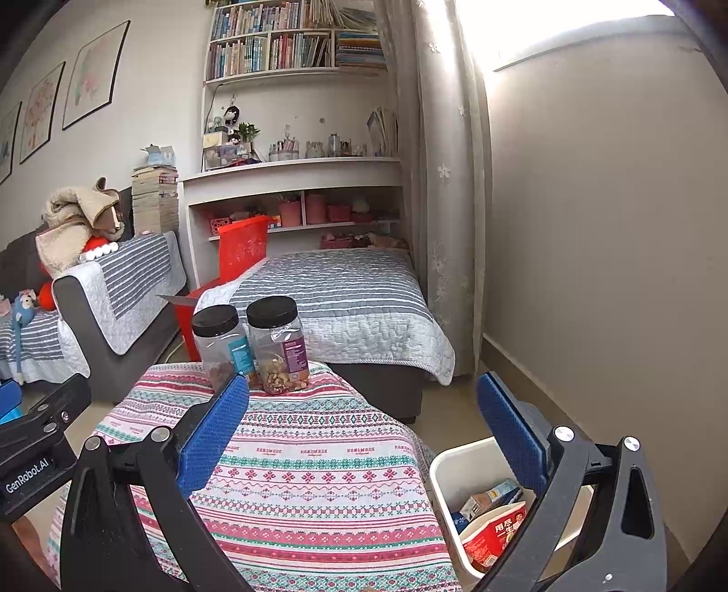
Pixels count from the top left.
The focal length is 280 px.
Input: Which one is more in the foreground, the surface at <160, 255> or the surface at <277, 114>?
Output: The surface at <160, 255>
Input: How much farther into the scene does the surface at <333, 69> lie than the surface at <429, 235>?
Output: 32.8 cm
Input: is the surface at <586, 429> nearer to camera compared to the surface at <212, 119>
(Y/N)
Output: Y
Input: How far do you reckon the surface at <160, 255> is from the surface at <586, 429>?
Output: 166.2 cm
Input: What's the distance from my viewpoint to the surface at <257, 111>?
Output: 116.2 cm
